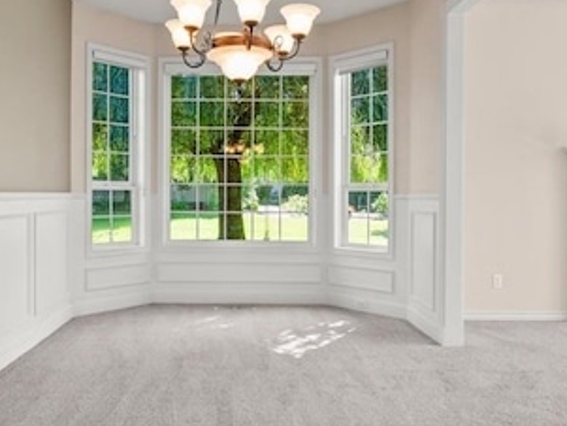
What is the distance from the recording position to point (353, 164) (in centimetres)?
570

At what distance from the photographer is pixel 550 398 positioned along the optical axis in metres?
3.23

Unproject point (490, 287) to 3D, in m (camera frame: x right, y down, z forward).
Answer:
(1.82, 0.66, 5.26)

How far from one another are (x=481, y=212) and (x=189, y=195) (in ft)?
9.10

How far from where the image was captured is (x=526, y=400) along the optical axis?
3.19 m

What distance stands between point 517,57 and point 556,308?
2.25 meters

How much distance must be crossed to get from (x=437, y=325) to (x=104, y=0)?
12.7ft

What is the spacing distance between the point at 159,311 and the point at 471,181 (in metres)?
3.07

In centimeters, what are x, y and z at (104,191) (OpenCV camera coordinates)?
(-170, -21, 530)

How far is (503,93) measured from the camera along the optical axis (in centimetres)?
523

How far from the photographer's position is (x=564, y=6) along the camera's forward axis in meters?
5.23

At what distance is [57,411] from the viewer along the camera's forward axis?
9.23ft

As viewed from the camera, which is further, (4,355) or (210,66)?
(210,66)

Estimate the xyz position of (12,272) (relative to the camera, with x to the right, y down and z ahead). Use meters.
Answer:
(-1.81, 0.39, 3.71)

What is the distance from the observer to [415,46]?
4.99 metres

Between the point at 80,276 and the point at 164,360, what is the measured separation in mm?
1739

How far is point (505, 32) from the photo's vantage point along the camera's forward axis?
17.2ft

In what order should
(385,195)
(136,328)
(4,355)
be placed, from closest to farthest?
(4,355)
(136,328)
(385,195)

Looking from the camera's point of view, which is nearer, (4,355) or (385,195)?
(4,355)

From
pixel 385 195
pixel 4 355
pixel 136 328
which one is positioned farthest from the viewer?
pixel 385 195

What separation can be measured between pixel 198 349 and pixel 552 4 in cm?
427

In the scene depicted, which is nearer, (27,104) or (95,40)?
(27,104)

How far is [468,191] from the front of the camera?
5.23 m
